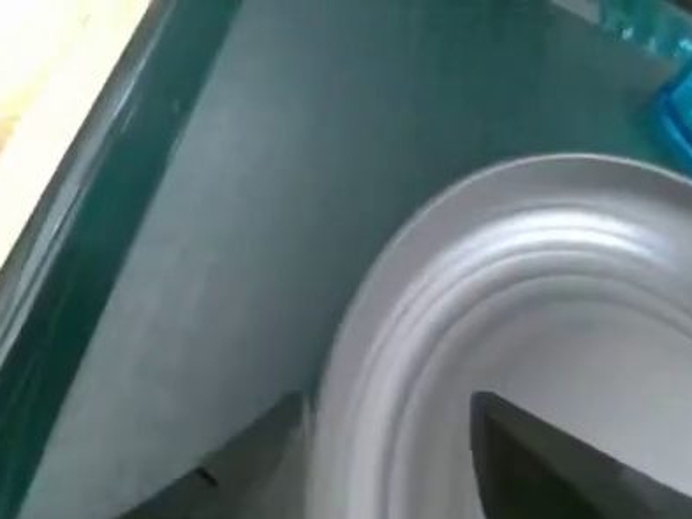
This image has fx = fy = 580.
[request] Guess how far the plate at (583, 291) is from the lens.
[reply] Seen from the camera, the plate lies at a depth of 18.6 centimeters.
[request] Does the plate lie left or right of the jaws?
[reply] To center on the plate, the arm must translate right.
